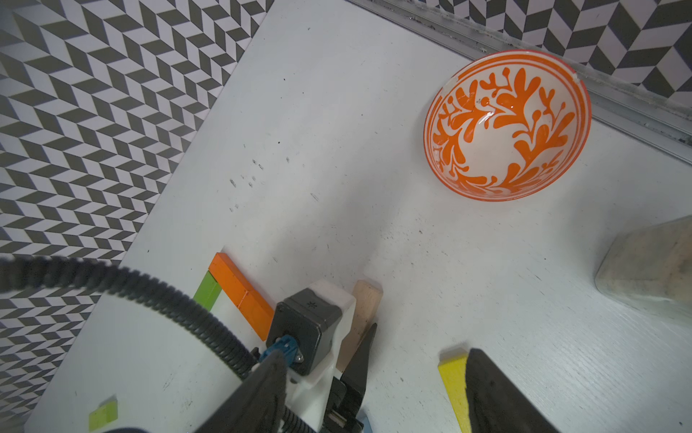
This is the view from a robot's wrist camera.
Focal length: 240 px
Operator: How do I reposition the tool tip sideways and up or down so it's aimed at the orange-patterned bowl at column 449, row 113? (Unit: cm)
Robot: 8.4 centimeters to the right and 7.1 centimeters up, roughly.
Operator: In the approach direction, what's the distance between the fingertips and the orange-patterned bowl at column 449, row 113? (Unit: cm)
Robot: It's 19.7 centimeters.
Operator: How far sideways must you move the gripper to be aligned with the green block at column 208, row 294? (Unit: cm)
Robot: Close to 22.3 centimeters to the left.
Operator: What is the Euclidean distance from the gripper fingertips to the long orange block at column 241, row 292? (Unit: cm)
Robot: Distance is 28.0 centimeters.
Operator: How much further along its pointing direction must the tool tip go to reach the level of the green block at column 208, row 294? (Unit: cm)
Robot: Roughly 20.7 centimeters ahead of the tips.
